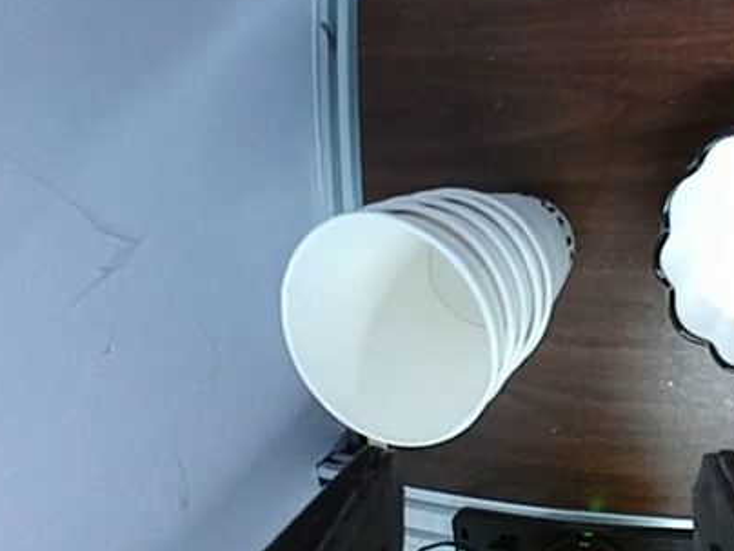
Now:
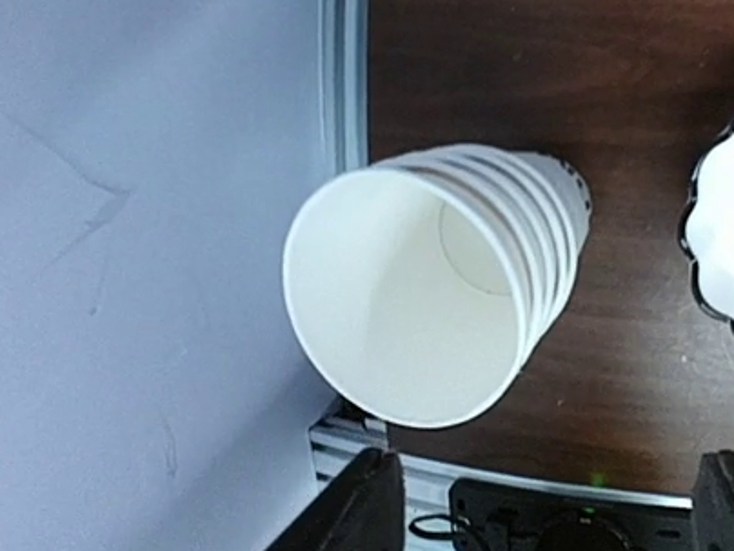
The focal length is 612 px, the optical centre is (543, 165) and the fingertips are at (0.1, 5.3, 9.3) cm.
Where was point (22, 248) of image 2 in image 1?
[39, 291]
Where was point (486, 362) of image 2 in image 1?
[467, 387]
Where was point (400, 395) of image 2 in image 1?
[392, 418]
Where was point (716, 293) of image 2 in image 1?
[695, 319]
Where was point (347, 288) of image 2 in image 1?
[341, 322]
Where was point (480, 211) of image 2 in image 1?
[455, 248]
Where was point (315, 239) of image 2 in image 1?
[309, 279]
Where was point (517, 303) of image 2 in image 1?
[490, 332]
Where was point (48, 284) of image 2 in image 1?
[64, 325]
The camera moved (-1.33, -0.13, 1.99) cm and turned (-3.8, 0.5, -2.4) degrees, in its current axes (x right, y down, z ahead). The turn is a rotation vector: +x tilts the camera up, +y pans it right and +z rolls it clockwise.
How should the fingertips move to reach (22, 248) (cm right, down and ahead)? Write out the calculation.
Same point in image 1: (39, 291)
Lens distortion: too large to triangulate
Depth by eye ≈ 20.6 cm
Right of the camera ≈ -23.5 cm
Down from the camera ≈ 3.7 cm
From the fingertips = (right, down, depth) - fingertips = (-23.5, 3.7, 20.6) - (0.1, 5.3, 9.3) = (-23.6, -1.6, 11.3) cm
Between the fingers? no
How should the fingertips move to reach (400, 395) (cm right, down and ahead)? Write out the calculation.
Same point in image 1: (392, 418)
Lens distortion: too large to triangulate
Depth by eye ≈ 20.0 cm
Right of the camera ≈ -5.0 cm
Down from the camera ≈ 8.0 cm
From the fingertips = (right, down, depth) - fingertips = (-5.0, 8.0, 20.0) - (0.1, 5.3, 9.3) = (-5.1, 2.7, 10.7) cm
Between the fingers? no
